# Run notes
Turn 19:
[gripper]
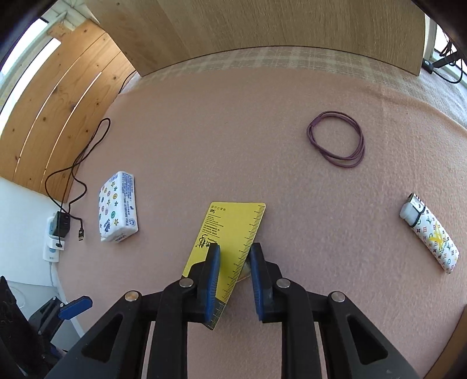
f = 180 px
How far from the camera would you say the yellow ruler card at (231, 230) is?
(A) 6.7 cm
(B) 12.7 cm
(B) 12.7 cm
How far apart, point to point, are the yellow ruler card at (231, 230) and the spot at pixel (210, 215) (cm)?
2.5 cm.
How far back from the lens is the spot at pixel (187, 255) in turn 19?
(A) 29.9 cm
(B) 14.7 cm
(B) 14.7 cm
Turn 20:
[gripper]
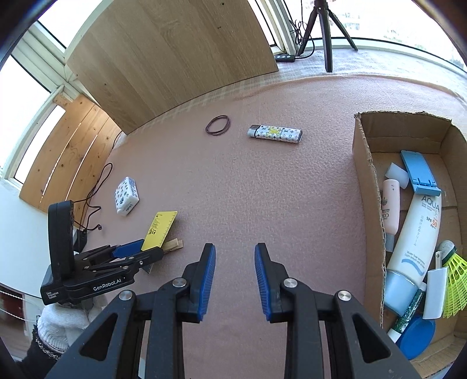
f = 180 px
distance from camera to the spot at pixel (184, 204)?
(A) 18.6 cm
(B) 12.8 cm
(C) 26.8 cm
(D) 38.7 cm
(C) 26.8 cm
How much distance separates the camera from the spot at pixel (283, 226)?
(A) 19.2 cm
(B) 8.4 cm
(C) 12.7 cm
(A) 19.2 cm
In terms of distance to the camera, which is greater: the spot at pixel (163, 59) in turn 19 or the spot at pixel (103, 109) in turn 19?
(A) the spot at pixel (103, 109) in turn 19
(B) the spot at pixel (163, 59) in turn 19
(A) the spot at pixel (103, 109) in turn 19
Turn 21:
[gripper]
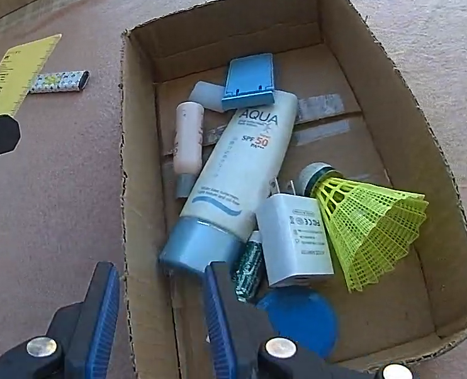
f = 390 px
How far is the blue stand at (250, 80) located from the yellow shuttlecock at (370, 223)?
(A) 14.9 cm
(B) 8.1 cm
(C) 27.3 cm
(A) 14.9 cm
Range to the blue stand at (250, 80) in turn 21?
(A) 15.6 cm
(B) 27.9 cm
(B) 27.9 cm
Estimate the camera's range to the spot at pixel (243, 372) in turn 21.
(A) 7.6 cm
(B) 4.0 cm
(A) 7.6 cm
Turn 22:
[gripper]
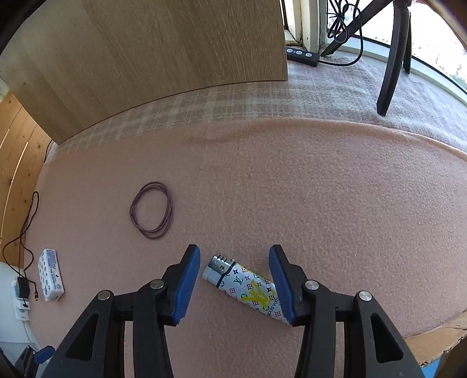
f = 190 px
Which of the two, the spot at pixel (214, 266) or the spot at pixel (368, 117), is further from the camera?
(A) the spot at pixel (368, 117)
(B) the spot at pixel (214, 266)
(A) the spot at pixel (368, 117)
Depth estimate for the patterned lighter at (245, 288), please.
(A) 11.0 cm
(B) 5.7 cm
(A) 11.0 cm
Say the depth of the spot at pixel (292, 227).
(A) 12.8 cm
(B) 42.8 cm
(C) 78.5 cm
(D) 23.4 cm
(A) 12.8 cm
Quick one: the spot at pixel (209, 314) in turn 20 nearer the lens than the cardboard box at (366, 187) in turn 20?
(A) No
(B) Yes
(A) No
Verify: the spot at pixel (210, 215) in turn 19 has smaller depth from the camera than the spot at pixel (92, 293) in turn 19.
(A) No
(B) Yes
(B) Yes
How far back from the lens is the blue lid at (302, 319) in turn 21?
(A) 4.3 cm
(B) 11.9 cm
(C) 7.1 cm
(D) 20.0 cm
(D) 20.0 cm
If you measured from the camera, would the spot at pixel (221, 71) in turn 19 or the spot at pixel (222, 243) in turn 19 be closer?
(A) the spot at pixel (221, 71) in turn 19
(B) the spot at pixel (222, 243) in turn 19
(B) the spot at pixel (222, 243) in turn 19
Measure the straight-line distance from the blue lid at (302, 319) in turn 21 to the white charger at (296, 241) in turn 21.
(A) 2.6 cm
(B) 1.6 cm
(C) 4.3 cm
(C) 4.3 cm
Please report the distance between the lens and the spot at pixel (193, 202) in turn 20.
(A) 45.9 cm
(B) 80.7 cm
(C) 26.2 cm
(C) 26.2 cm
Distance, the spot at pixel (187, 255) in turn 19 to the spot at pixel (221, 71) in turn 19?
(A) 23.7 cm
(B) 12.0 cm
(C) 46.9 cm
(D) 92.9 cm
(A) 23.7 cm
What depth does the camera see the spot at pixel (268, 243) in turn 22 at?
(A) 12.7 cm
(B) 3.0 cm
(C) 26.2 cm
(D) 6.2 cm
(A) 12.7 cm
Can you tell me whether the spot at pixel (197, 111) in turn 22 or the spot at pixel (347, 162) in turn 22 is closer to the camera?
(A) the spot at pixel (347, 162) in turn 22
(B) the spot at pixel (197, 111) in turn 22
(A) the spot at pixel (347, 162) in turn 22
